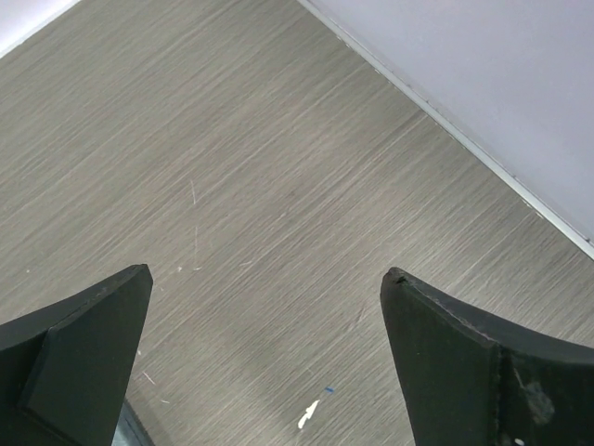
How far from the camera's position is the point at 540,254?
377mm

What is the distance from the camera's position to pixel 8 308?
385 mm

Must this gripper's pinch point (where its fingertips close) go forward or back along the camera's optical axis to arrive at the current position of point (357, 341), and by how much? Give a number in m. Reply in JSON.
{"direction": "forward", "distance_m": 0.214}

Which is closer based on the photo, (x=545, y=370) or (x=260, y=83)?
(x=545, y=370)

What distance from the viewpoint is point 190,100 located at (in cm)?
44.3

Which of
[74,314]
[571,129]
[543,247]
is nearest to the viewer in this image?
[74,314]

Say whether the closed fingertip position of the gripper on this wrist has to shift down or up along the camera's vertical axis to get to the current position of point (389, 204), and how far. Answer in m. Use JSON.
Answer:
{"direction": "up", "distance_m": 0.037}

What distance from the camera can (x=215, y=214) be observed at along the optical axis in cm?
40.4

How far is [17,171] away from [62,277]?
141 millimetres

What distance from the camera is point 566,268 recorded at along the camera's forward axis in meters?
0.37

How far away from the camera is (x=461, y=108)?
409 millimetres

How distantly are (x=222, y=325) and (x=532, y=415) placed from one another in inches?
13.00

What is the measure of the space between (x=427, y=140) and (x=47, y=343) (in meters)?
0.40

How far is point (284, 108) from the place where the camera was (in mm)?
434

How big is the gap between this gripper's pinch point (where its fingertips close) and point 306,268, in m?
0.24

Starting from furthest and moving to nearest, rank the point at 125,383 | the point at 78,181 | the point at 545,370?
the point at 78,181 → the point at 125,383 → the point at 545,370

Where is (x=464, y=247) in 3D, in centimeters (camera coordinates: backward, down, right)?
(-38.2, 2.3, 15.4)

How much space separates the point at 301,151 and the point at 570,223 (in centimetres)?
26.1

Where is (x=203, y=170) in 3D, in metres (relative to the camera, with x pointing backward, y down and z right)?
(-0.418, -0.055, -0.099)

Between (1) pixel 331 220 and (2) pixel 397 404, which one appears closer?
(2) pixel 397 404

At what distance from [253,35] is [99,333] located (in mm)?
436

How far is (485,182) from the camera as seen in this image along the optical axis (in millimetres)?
399

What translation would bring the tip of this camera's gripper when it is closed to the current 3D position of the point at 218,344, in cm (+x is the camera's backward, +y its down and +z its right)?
(-21.9, 9.3, -6.0)

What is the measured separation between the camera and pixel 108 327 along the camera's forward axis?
0.358ft

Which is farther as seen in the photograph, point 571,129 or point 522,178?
point 522,178

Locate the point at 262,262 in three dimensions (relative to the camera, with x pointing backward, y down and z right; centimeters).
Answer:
(-38.7, 3.8, -3.4)

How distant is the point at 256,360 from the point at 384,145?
245mm
